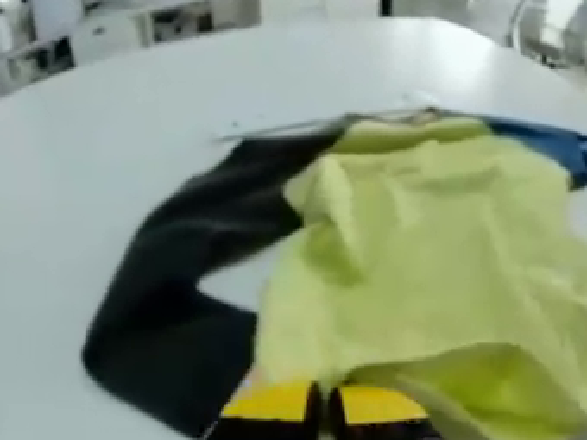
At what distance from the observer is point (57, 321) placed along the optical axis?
21.6cm

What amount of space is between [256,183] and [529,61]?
76.2 cm

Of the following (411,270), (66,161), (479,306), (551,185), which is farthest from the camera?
(66,161)

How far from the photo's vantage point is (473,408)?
0.487ft

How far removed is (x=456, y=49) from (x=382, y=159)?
1.816 feet

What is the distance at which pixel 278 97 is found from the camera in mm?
470

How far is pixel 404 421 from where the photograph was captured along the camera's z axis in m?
0.08

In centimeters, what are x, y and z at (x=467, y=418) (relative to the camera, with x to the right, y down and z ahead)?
(8.3, 9.7, 14.4)

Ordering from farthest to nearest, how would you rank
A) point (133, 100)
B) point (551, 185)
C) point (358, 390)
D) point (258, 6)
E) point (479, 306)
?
point (258, 6) → point (133, 100) → point (551, 185) → point (479, 306) → point (358, 390)

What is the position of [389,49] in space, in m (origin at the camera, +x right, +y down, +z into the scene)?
(0.186, -0.343, 0.658)

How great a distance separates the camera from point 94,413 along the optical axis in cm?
16.7

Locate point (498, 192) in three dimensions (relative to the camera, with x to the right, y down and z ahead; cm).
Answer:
(18.0, -2.5, 28.8)

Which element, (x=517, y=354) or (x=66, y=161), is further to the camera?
(x=66, y=161)

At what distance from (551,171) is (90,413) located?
1.450ft

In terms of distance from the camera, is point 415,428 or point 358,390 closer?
point 415,428

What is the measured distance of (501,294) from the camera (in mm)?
190

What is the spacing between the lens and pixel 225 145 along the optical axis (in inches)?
14.85

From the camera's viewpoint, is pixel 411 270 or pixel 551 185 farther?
pixel 551 185

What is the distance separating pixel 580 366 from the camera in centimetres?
14.7

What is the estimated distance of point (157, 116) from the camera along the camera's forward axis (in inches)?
17.96

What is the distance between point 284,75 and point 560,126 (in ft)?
1.39

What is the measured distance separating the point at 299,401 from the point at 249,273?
149 mm

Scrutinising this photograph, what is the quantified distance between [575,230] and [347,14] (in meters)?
2.30
